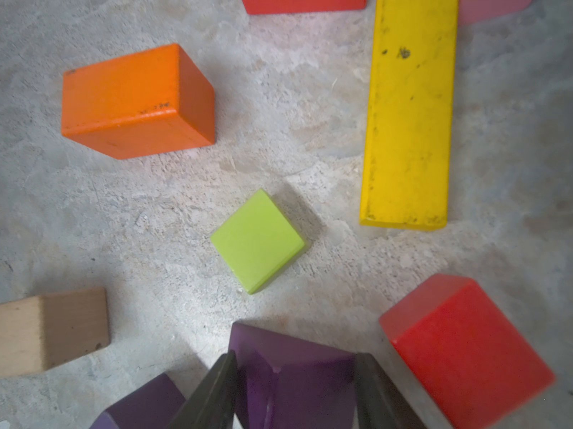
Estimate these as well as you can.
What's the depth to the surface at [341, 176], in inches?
4.3 inches

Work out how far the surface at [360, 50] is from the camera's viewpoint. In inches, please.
4.5 inches

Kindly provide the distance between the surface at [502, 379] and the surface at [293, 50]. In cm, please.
14.3 centimetres

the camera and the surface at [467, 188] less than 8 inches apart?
yes

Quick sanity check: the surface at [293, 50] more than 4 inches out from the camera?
yes

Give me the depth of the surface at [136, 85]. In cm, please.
10.5 centimetres

